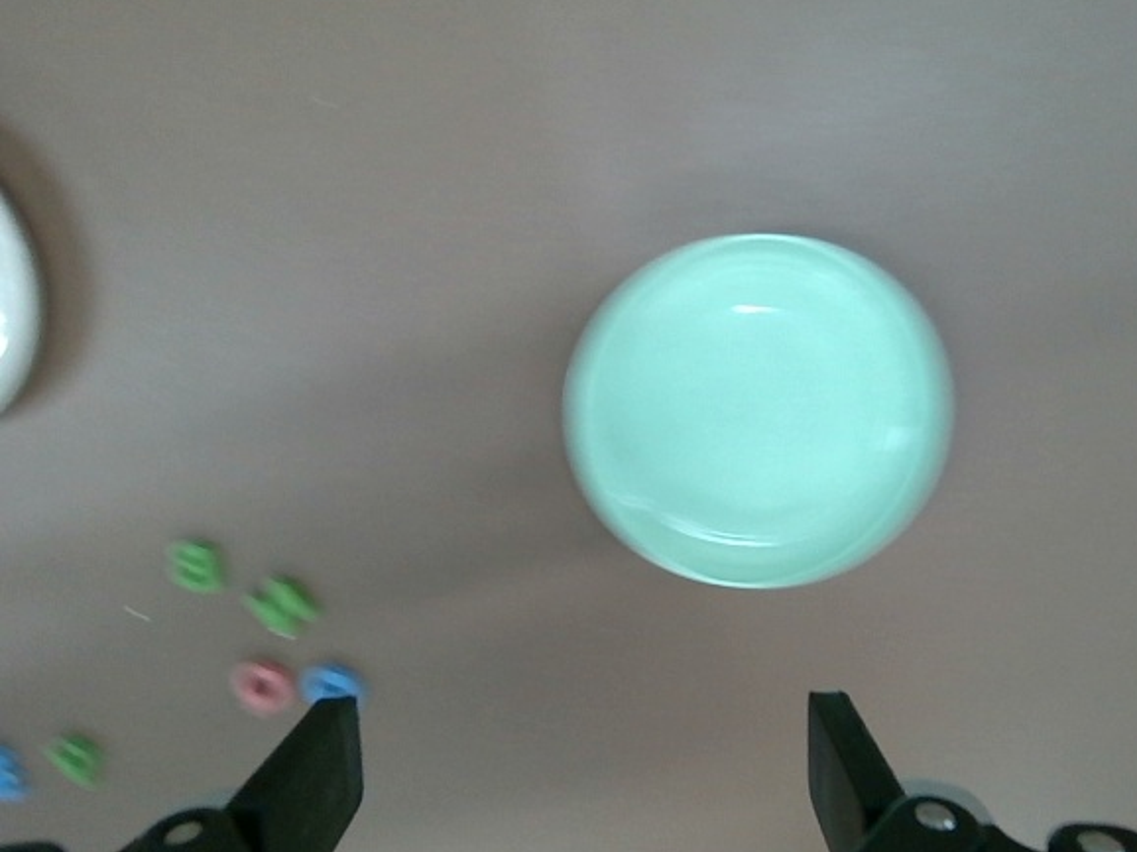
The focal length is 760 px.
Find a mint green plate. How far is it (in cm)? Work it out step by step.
Location: (758, 398)
Edge pixels: (565, 411), (951, 411)
Apparent size = 951 - 565 = 386 px
True size ~ 21.4 cm
Distance from the camera = focal length * true size / apparent size = 760 * 21.4 / 386 = 42.1 cm
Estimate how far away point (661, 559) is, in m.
0.446
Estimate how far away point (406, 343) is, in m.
0.443
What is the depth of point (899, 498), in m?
0.423
